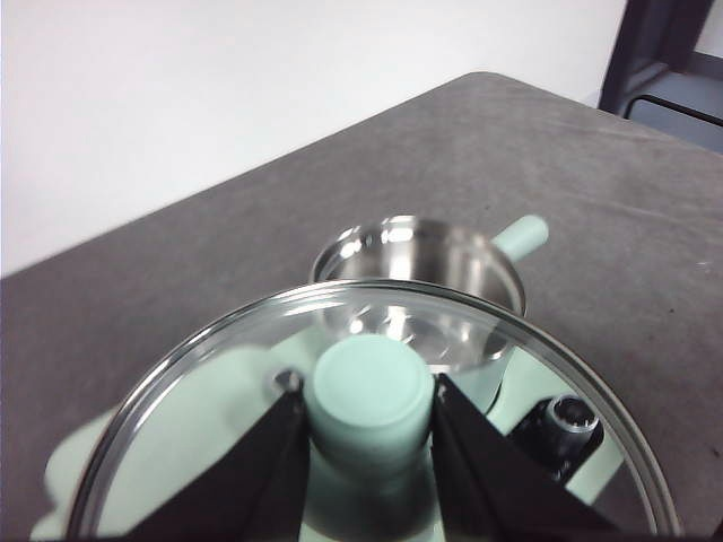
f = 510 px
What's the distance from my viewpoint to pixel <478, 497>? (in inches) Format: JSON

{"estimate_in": 2.9}

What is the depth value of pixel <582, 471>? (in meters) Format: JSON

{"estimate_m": 0.355}

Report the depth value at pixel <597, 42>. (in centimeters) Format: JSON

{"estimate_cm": 132.5}

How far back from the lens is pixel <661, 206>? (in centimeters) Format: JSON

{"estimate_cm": 68.6}

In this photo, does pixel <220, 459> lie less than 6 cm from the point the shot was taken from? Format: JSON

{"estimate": false}

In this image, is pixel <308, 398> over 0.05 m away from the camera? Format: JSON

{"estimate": true}

